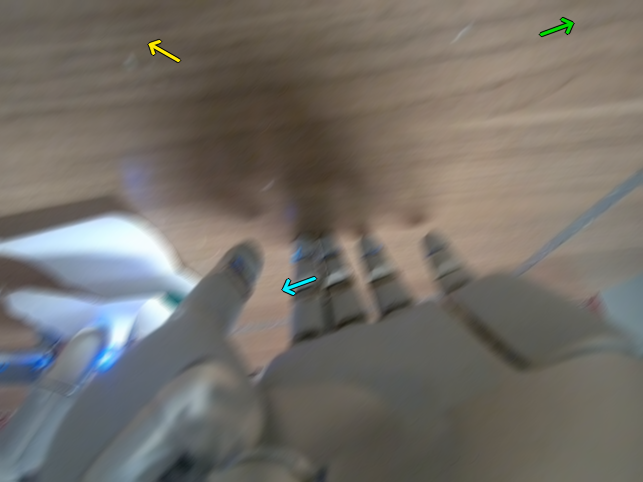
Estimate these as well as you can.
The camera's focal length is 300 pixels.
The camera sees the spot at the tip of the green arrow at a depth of 0.115 m.
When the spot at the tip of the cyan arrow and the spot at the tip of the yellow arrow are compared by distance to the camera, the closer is the spot at the tip of the yellow arrow.
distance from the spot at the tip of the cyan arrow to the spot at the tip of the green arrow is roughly 0.210 m
